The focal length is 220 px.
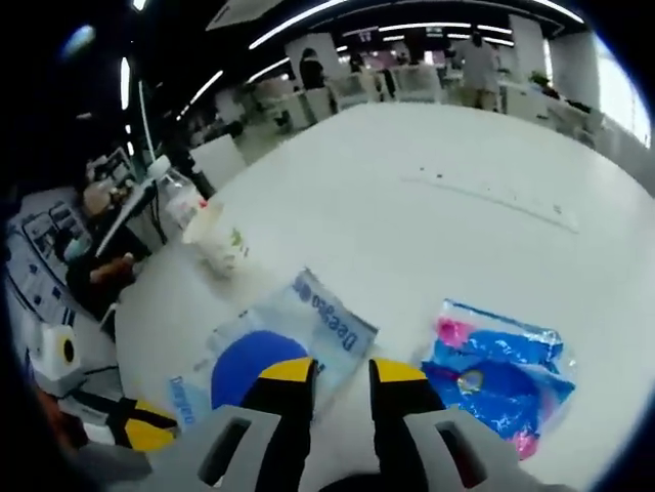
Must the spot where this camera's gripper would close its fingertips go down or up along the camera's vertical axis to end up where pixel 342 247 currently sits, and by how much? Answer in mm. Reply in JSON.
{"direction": "up", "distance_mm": 66}

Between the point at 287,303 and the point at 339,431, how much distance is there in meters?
0.126

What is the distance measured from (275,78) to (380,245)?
4.835m

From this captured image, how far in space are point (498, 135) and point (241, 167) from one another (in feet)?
6.506

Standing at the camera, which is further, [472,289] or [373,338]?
[472,289]

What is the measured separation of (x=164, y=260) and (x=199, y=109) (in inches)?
180.01

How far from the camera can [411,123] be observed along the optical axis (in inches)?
19.11

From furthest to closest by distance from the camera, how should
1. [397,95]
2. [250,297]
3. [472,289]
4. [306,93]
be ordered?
1. [306,93]
2. [397,95]
3. [250,297]
4. [472,289]

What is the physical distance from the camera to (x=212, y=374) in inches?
6.61

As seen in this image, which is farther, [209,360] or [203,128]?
[203,128]

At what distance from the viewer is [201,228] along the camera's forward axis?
0.223m

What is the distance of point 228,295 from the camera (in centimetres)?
24.7

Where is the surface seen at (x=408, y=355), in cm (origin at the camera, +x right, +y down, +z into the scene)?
(5.6, 7.8, 15.3)

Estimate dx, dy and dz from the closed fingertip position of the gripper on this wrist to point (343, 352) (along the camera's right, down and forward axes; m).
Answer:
(-0.007, 0.020, 0.033)

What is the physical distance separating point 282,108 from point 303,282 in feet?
13.495

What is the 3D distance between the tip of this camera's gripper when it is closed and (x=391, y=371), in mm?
42

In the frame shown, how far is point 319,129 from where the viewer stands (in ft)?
2.081

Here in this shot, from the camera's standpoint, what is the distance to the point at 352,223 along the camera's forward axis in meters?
0.271

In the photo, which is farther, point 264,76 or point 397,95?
point 264,76

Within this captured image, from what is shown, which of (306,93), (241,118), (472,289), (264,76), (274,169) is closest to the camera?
(472,289)

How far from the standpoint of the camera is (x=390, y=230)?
247mm

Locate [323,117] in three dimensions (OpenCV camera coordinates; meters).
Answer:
(-0.212, -2.114, 2.810)

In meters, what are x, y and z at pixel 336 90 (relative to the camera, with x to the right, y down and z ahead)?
(-0.021, -2.033, 2.097)

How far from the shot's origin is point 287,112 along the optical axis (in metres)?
3.184

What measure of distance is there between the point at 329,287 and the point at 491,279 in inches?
6.45

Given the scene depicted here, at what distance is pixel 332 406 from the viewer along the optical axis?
0.141 meters

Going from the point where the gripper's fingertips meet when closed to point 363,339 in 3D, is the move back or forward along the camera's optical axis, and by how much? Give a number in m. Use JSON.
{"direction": "forward", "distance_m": 0.025}
